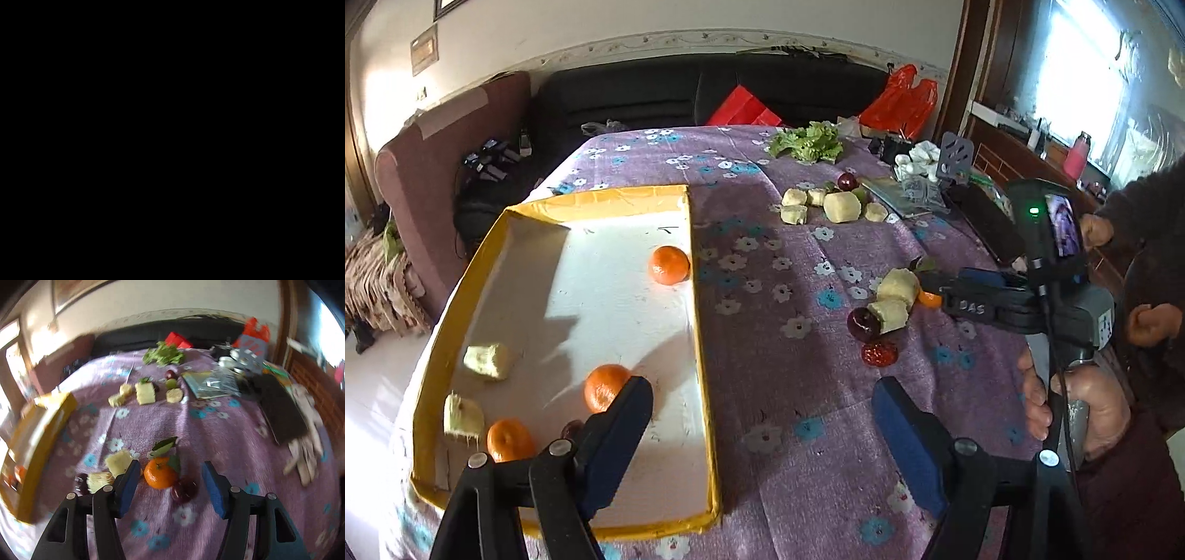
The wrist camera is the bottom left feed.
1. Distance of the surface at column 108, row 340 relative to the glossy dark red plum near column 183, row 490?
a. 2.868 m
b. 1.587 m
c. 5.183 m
b
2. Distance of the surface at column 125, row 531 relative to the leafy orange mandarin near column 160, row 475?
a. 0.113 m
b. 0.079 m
b
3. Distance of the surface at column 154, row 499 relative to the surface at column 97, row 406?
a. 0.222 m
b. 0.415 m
a
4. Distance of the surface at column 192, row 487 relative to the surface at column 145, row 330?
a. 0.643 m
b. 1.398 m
b
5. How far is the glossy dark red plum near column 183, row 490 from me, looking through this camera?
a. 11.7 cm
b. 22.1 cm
a
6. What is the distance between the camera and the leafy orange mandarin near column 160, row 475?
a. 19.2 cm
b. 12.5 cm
b
